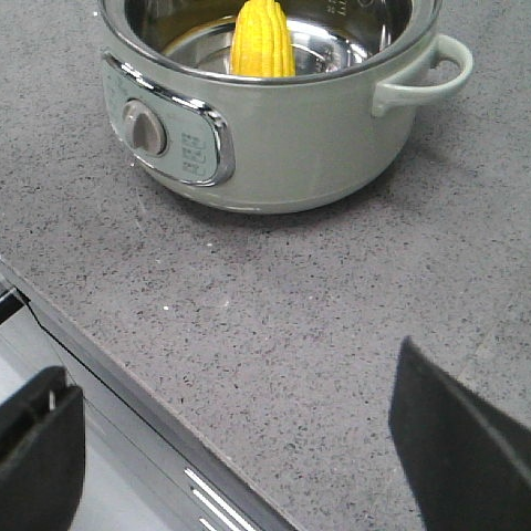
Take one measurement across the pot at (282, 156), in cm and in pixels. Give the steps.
True size ≈ 22.3 cm
Opposite edges: (105, 107), (416, 107)
Size in pixels = 416 - 105 = 311 px
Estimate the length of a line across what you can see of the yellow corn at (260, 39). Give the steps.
True size ≈ 4.4 cm
Opposite edges: (232, 39), (290, 39)
Size in pixels = 290 - 232 = 58 px
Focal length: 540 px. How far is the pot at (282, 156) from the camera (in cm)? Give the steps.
Depth = focal length * true size / size in pixels = 540 * 22.3 / 311 = 38.7 cm
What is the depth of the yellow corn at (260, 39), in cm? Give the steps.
Depth = focal length * true size / size in pixels = 540 * 4.4 / 58 = 41.0 cm
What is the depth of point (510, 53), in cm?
55.3
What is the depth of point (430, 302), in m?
0.38
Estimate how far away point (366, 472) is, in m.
0.31
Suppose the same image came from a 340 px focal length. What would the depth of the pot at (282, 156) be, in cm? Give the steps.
Depth = focal length * true size / size in pixels = 340 * 22.3 / 311 = 24.4 cm
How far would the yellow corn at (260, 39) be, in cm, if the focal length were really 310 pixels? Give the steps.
Depth = focal length * true size / size in pixels = 310 * 4.4 / 58 = 23.5 cm
